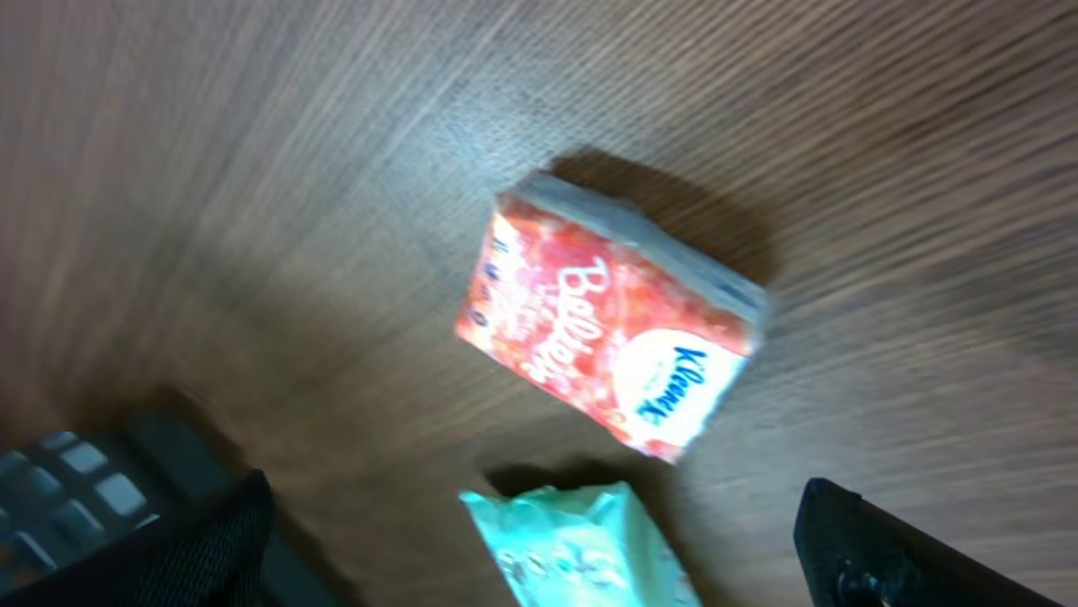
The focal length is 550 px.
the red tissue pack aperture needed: 0.071 m
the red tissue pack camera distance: 0.137 m
